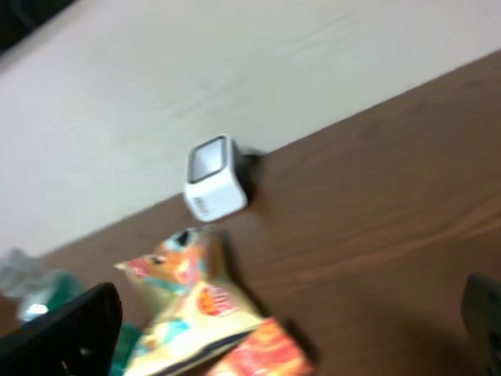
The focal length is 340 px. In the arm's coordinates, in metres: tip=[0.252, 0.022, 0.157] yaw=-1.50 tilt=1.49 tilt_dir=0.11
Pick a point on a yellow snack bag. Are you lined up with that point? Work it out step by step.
Yellow snack bag: at (210, 318)
Going straight down, the gripper lands: below the picture
Gap right in the picture ≈ -0.144 m
Gap up in the picture ≈ 0.137 m
Picture right, in the arm's axes = (cos(yaw), sin(yaw)) = (cos(-1.50), sin(-1.50)) = (0.071, -0.997)
Picture up, in the arm's axes = (-sin(yaw), cos(yaw)) = (0.997, 0.071)
Move = gap right × picture right + gap up × picture up = -0.144 × (0.071, -0.997) + 0.137 × (0.997, 0.071) = (0.126, 0.153) m
Goal = tip + move = (0.252, 0.022) + (0.126, 0.153) = (0.378, 0.175) m
Length of the move = √(0.126² + 0.153²) = 0.198 m
Lined up (within 0.02 m)? 0.198 ≥ 0.02, so no
